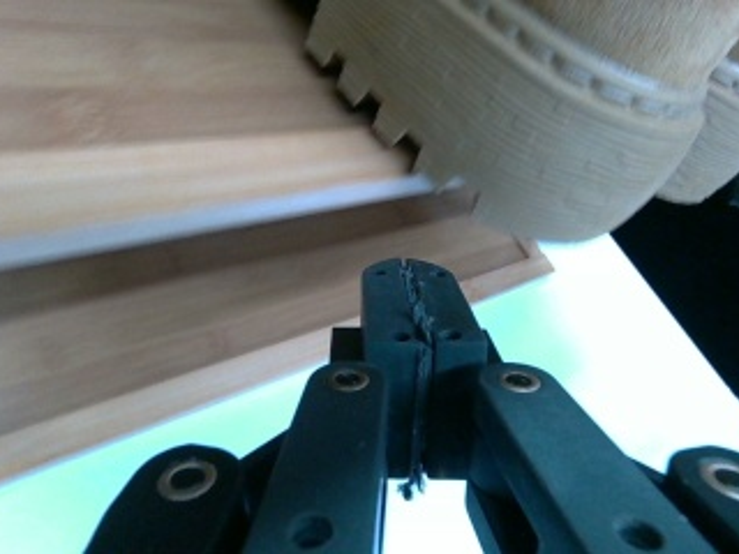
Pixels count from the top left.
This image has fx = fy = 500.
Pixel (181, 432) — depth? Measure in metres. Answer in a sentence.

In this image, the depth of pixel (181, 432) is roughly 0.264 metres.

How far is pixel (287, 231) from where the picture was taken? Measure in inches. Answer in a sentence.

In this image, the depth of pixel (287, 231) is roughly 14.1 inches.

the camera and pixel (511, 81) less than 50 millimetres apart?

No.

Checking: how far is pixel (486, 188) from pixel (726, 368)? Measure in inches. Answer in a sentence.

The 3D distance between pixel (486, 188) and pixel (726, 368) comes to 24.2 inches.

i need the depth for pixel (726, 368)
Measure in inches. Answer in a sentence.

The camera sees pixel (726, 368) at a depth of 23.4 inches.

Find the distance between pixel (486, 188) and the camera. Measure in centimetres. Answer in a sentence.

Relative to the camera, pixel (486, 188) sits at a depth of 13.7 centimetres.

